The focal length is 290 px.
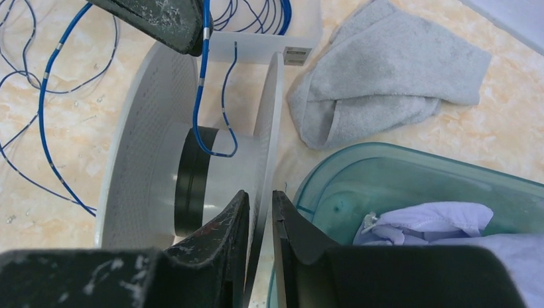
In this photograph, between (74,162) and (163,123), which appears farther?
(74,162)

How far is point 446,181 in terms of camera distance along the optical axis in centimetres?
27.6

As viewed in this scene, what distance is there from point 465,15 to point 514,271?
0.347 meters

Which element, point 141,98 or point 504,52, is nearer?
point 141,98

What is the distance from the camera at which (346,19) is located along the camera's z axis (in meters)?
0.378

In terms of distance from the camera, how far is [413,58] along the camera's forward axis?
1.102 ft

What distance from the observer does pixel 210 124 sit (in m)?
0.323

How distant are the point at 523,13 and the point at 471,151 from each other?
0.234m

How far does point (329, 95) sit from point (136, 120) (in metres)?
0.231

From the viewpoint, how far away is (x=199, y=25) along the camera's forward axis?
9.3 centimetres

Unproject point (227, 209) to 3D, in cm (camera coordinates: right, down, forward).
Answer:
(-1.7, 2.2, 11.2)

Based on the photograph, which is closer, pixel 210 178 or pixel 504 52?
pixel 210 178

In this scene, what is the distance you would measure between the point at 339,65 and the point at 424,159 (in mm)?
143

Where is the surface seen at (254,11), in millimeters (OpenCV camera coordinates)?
(-21, -177, 354)

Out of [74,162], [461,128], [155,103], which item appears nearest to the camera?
[155,103]

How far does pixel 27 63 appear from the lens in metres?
0.306

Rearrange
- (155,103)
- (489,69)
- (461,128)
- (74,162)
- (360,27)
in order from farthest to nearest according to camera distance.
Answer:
(489,69) → (461,128) → (360,27) → (74,162) → (155,103)

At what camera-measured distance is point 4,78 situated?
299 millimetres

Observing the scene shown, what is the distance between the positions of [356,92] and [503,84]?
0.240 m

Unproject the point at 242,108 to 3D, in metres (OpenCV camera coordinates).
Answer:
(-0.034, -0.052, 0.333)

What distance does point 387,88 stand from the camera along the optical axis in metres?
0.313

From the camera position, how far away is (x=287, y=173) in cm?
32.6

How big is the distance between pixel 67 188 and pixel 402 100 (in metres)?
0.364
